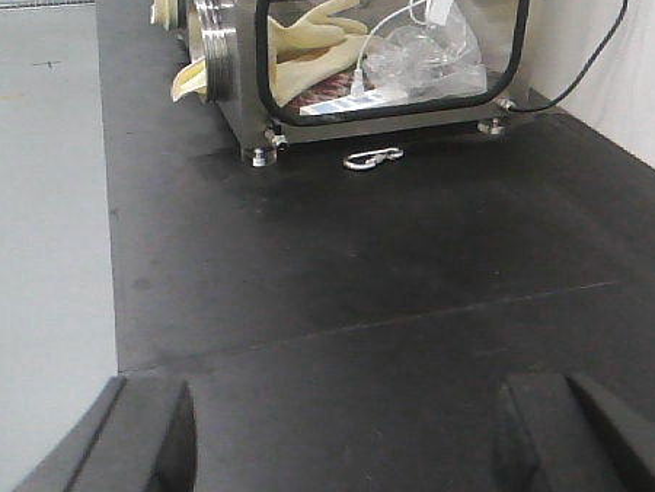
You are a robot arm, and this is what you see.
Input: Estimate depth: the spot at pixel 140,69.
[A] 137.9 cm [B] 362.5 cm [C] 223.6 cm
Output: A
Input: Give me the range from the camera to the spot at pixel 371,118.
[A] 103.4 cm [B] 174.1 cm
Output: A
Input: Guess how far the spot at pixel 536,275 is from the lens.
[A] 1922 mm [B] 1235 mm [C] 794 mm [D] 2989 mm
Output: C
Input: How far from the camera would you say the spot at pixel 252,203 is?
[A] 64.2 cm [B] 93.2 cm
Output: B
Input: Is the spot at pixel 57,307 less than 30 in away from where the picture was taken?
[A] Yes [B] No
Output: B
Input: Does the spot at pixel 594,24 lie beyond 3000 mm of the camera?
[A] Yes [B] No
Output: B
